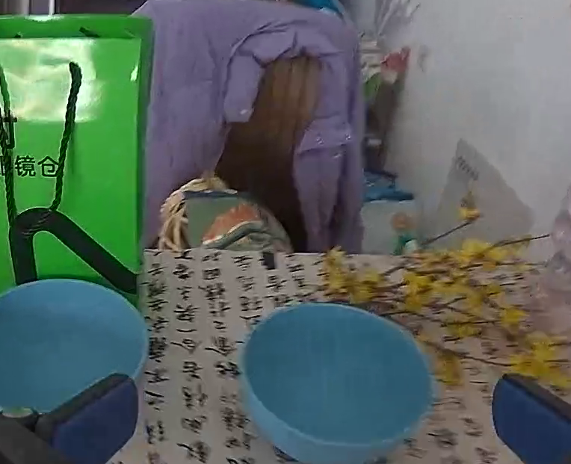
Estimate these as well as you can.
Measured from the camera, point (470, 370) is 507mm away.
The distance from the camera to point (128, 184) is 411mm.
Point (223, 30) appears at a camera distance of 1013mm.
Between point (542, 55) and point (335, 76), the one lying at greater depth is point (542, 55).
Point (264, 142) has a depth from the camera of 1070mm.
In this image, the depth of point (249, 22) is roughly 1021mm.
